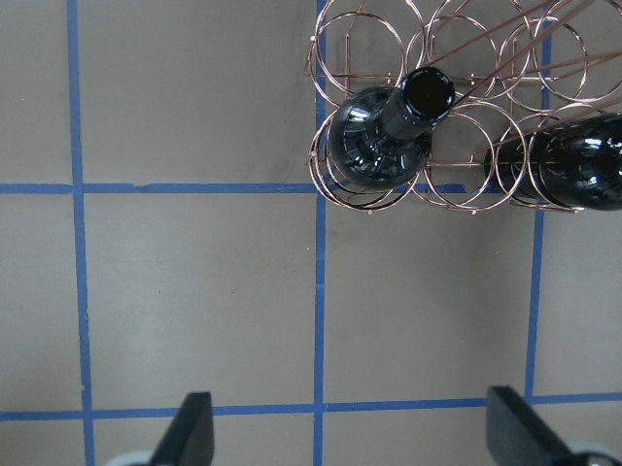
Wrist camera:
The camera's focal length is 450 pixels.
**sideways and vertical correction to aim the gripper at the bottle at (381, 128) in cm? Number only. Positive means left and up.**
-2.8, 11.0

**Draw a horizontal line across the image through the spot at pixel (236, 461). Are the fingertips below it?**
no

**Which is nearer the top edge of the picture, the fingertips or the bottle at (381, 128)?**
the bottle at (381, 128)

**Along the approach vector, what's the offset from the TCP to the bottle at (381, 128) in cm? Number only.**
11.7

